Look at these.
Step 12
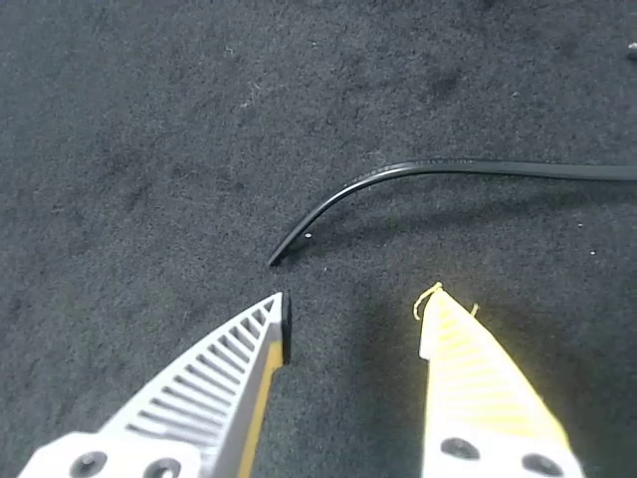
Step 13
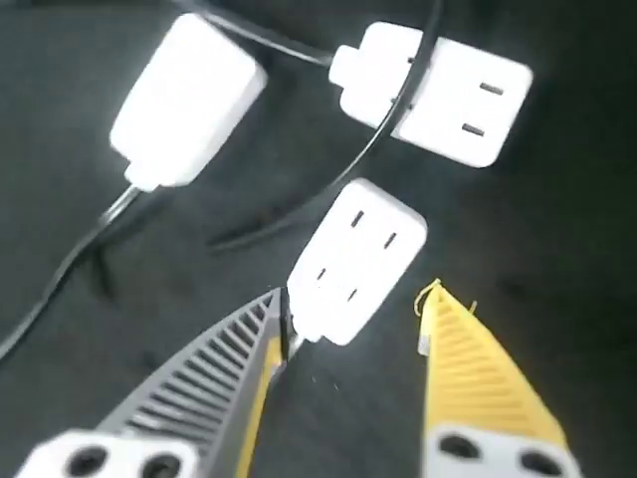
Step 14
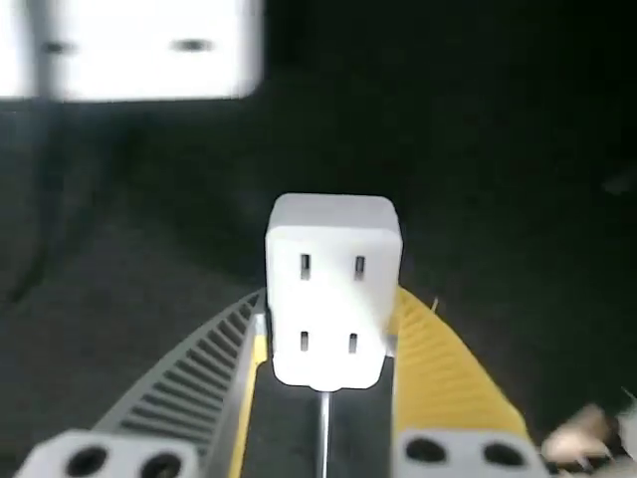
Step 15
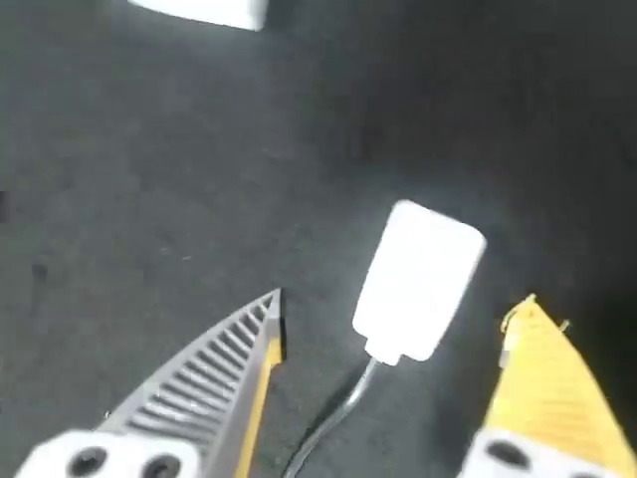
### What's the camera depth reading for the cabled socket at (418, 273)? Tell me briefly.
Roughly 15.4 centimeters from the viewpoint.

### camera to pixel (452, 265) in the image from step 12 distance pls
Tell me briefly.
I'd estimate 14.9 centimeters.

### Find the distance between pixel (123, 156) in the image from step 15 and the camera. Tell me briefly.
I'd estimate 20.5 centimeters.

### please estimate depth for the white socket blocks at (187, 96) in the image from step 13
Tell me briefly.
Roughly 14.6 centimeters from the viewpoint.

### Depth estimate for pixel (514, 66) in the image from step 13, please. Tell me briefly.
12.4 centimeters or so.

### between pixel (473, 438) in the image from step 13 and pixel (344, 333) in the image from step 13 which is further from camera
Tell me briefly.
Pixel (344, 333) in the image from step 13 is deeper.

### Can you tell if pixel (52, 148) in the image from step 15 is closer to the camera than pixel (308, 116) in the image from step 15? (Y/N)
N.

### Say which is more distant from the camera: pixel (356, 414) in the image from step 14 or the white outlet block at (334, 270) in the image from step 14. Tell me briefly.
It would be pixel (356, 414) in the image from step 14.

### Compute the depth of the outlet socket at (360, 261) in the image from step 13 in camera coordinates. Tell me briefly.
That's 14.2 centimeters.

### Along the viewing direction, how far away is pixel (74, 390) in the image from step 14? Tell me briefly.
About 14.5 centimeters.

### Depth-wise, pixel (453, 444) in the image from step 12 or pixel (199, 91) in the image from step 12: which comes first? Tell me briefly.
Looks like pixel (453, 444) in the image from step 12.

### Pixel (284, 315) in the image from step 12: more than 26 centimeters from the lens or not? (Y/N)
N.

